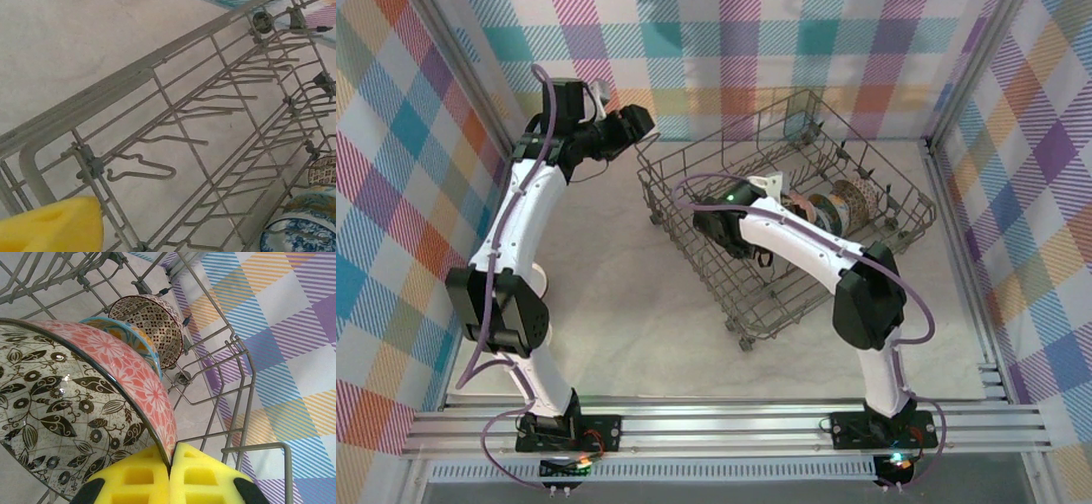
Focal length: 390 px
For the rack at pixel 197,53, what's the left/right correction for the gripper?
left 3.0 cm

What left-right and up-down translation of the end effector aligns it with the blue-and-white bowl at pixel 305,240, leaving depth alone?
right 10.2 cm, down 31.6 cm

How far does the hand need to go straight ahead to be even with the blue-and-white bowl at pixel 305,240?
25.9 cm

